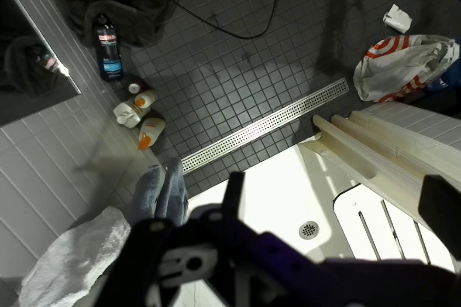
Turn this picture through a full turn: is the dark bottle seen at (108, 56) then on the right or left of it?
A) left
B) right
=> A
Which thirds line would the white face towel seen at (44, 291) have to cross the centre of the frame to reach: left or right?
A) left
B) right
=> B
